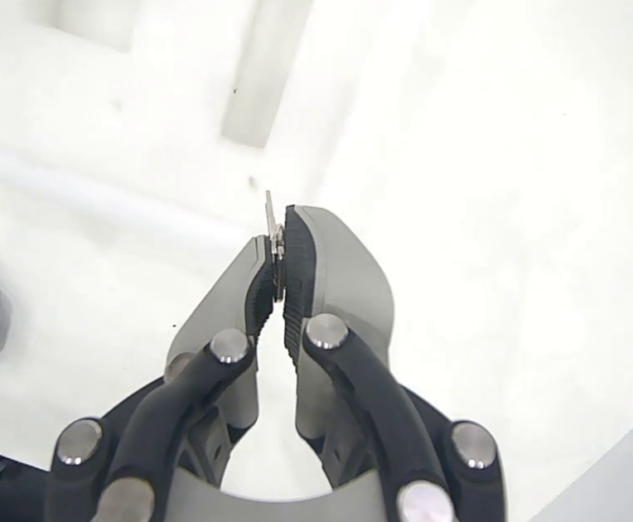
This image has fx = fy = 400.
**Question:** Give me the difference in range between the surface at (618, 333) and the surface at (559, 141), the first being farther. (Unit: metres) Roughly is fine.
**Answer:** About 0.06 metres.

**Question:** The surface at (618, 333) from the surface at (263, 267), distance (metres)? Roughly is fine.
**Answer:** Around 0.29 metres.

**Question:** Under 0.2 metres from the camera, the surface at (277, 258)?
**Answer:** yes

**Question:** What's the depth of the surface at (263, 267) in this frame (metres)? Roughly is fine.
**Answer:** Around 0.11 metres.

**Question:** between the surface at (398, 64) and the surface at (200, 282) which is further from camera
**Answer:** The surface at (200, 282) is the more distant one.

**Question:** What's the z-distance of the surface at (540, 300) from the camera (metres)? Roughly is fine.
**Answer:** Depth: 0.27 metres.

